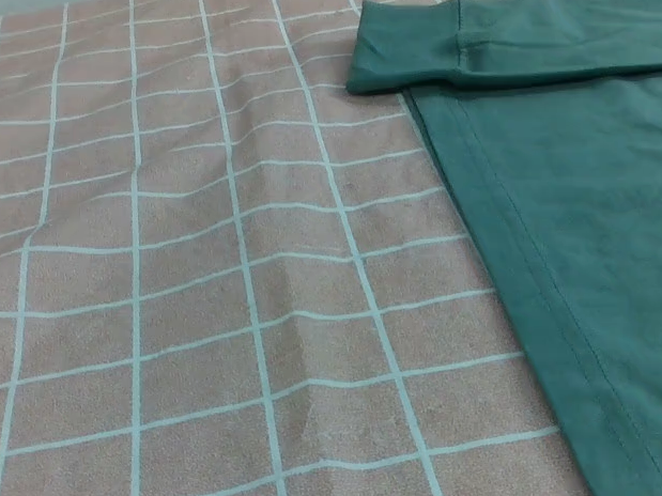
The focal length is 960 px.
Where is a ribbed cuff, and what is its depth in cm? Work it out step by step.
Location: (405, 55)
Endpoints: (355, 47), (456, 46)
Size in pixels = √((456 − 355)² + (47 − 46)²) = 101 px
Actual size ≈ 5.4 cm
Depth = focal length × actual size / size in pixels = 960 × 5.4 / 101 = 51.3 cm
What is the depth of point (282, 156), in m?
0.463
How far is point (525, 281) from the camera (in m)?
0.364
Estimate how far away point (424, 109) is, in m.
0.481
